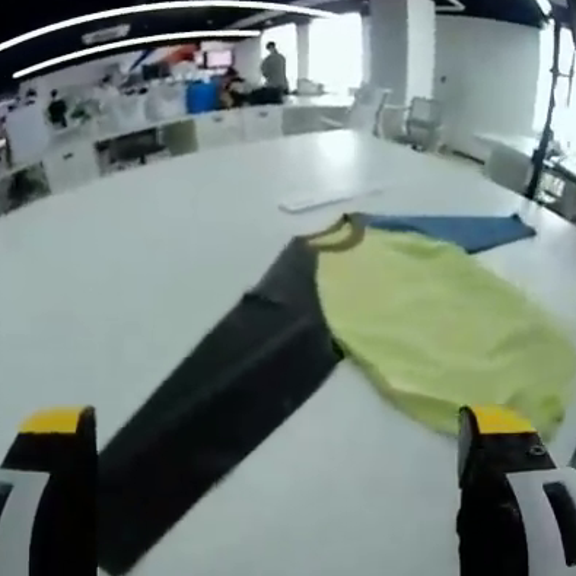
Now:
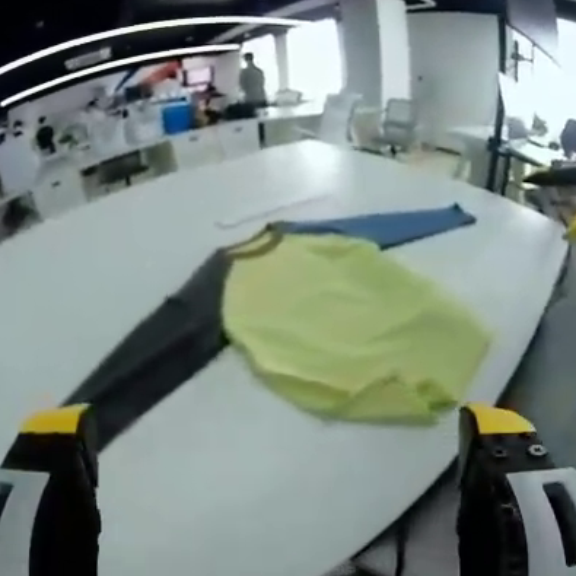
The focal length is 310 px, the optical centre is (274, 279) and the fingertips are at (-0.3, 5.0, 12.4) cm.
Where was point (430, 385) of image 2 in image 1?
[552, 402]
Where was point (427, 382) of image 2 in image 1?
[550, 399]
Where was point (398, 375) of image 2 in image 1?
[523, 392]
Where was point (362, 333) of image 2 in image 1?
[478, 345]
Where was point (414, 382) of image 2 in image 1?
[539, 399]
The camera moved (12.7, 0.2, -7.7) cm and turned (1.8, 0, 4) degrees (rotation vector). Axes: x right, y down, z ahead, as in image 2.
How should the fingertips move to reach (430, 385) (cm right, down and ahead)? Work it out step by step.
Same point in image 1: (552, 402)
Lens distortion: too large to triangulate
Depth by eye ≈ 28.0 cm
Right of the camera ≈ 16.2 cm
Down from the camera ≈ 11.0 cm
From the fingertips = (right, down, depth) - fingertips = (16.2, 11.0, 28.0) - (-0.3, 5.0, 12.4) = (16.5, 6.0, 15.6) cm
Would closing now pinch that exact spot? no
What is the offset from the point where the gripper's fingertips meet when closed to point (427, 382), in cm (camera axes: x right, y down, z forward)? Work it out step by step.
Same point in image 1: (550, 399)
Lens distortion: too large to triangulate
Depth by eye ≈ 28.4 cm
Right of the camera ≈ 16.0 cm
Down from the camera ≈ 10.8 cm
From the fingertips = (right, down, depth) - fingertips = (16.0, 10.8, 28.4) - (-0.3, 5.0, 12.4) = (16.3, 5.8, 16.0) cm
Would closing now pinch that exact spot? no
